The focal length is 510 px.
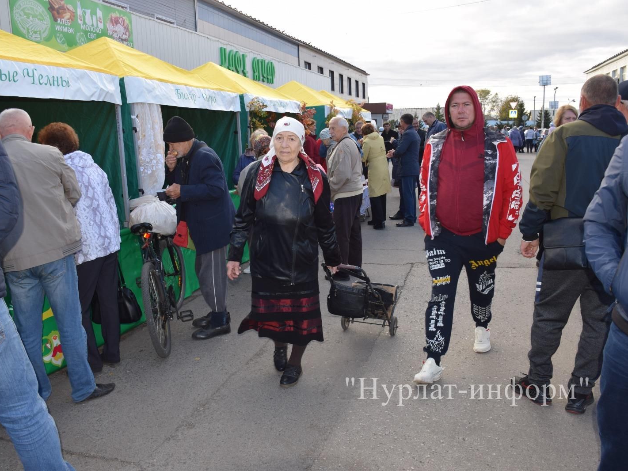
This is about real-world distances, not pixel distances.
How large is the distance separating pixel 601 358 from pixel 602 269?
1.65 m

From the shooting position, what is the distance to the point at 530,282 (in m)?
5.99

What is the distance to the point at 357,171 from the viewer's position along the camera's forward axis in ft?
20.0

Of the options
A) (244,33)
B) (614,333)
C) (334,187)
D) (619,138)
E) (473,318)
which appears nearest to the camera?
(614,333)

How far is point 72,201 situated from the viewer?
11.5 feet

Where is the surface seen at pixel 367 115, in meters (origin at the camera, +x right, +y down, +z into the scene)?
(2.26, -5.05, 21.65)

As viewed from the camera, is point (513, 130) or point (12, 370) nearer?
point (12, 370)

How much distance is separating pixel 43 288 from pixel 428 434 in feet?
8.47

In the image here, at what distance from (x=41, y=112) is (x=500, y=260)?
6242 mm

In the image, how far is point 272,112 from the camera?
10238mm

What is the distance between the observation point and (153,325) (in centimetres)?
415

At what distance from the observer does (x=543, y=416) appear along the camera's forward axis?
320cm

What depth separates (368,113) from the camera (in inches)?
852

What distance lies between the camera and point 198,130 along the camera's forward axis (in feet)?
29.2

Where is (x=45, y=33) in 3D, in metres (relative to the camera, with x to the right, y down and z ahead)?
(-3.68, -2.76, 6.98)

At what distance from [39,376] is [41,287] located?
0.66 metres

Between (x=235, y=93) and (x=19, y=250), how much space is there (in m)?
5.50

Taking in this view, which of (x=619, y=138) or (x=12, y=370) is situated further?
(x=619, y=138)

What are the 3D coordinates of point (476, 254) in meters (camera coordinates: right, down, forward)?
(1.11, 0.13, 3.51)

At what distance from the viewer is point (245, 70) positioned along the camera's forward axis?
13410 mm

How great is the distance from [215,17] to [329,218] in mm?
18469

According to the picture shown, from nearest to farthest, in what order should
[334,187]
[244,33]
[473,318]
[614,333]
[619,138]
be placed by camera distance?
[614,333] → [619,138] → [473,318] → [334,187] → [244,33]

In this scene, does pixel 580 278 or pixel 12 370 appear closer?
pixel 12 370
